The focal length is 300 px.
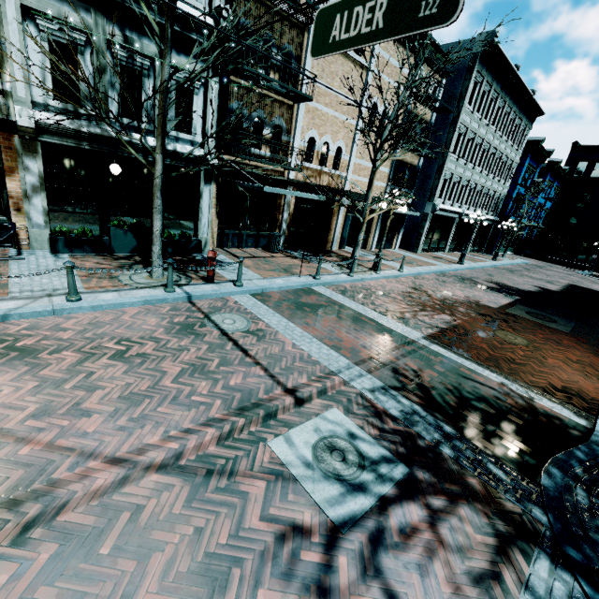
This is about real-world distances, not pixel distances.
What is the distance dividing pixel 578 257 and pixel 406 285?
46665 millimetres

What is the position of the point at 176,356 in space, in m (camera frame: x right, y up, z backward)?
(-2.21, -1.02, -5.38)

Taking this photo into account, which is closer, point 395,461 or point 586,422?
point 395,461

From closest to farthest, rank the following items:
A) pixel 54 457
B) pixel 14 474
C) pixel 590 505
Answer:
pixel 14 474
pixel 54 457
pixel 590 505

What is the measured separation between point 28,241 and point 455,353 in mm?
11824

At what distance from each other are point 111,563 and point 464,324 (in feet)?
33.1

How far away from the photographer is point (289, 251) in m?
15.2

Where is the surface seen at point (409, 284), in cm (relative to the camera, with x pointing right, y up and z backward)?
(494, 65, -1345)

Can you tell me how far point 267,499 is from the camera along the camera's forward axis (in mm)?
3227

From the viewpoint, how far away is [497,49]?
18750 millimetres

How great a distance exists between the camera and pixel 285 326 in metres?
7.29

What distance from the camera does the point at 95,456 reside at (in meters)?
3.35

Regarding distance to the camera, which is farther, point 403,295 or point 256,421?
point 403,295

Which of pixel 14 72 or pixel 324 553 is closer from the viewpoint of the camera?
pixel 324 553

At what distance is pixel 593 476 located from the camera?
14.0ft

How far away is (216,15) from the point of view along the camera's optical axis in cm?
931

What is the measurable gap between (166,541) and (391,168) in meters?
20.2

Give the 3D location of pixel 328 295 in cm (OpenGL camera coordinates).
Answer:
(96, 14, -1007)

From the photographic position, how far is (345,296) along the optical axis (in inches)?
407

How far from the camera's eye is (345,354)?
648cm

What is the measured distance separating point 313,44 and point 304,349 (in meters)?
4.95

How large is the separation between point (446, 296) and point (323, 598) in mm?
12159

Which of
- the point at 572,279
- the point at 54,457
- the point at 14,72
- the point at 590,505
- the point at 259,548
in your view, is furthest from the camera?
the point at 572,279
